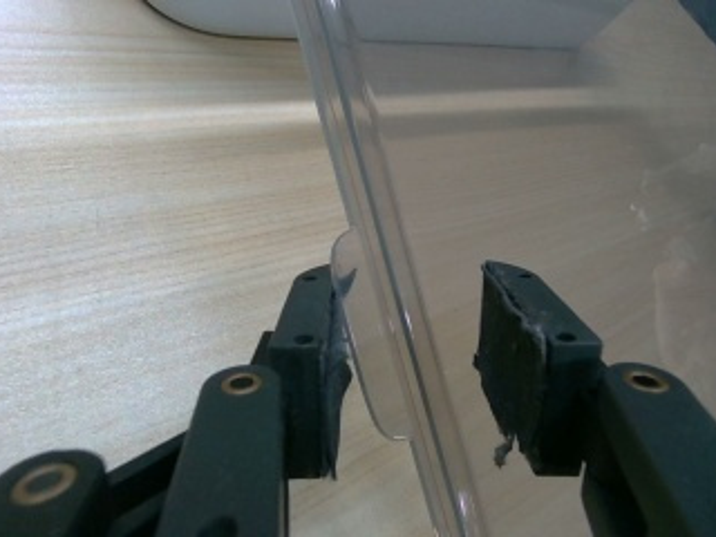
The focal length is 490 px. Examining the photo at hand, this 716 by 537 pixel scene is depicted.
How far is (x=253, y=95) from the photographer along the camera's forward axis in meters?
0.175

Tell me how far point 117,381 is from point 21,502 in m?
0.063

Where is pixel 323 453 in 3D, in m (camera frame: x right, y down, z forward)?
(-0.005, 0.029, 0.076)

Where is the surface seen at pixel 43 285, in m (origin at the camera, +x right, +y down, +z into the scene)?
(-0.073, 0.004, 0.115)

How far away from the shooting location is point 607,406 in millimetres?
66

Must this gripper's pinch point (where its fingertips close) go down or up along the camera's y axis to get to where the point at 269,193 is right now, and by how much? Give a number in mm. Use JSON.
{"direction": "up", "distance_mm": 32}

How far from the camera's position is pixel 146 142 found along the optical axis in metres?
0.146

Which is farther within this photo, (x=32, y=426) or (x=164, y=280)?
(x=164, y=280)

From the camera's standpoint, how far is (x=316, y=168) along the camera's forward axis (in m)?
0.171

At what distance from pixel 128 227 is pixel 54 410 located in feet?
0.161

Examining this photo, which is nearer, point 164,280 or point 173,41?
point 164,280

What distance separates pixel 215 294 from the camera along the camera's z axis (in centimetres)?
13.3

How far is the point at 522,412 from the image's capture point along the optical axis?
8.0 cm

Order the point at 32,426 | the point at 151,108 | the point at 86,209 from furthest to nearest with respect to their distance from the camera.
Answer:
the point at 151,108 → the point at 86,209 → the point at 32,426

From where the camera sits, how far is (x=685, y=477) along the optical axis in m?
0.050

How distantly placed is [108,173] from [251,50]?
3.17 inches

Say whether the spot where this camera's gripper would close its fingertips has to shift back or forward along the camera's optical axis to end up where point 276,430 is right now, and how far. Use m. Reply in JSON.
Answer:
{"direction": "back", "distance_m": 0.054}

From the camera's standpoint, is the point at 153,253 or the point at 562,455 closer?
the point at 562,455

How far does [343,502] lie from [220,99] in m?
0.132

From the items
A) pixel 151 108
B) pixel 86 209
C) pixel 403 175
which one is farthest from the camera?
pixel 403 175

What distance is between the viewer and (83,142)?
0.137 metres

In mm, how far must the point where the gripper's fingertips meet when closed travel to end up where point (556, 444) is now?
46

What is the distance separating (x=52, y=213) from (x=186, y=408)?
60 millimetres

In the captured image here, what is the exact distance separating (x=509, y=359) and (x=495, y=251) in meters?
0.098

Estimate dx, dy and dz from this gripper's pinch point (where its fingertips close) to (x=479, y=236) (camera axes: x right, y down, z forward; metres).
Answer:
(0.032, -0.020, 0.065)

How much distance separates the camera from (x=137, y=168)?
0.140m

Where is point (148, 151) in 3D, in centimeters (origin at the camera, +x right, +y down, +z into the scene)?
(-6.2, -3.5, 14.5)
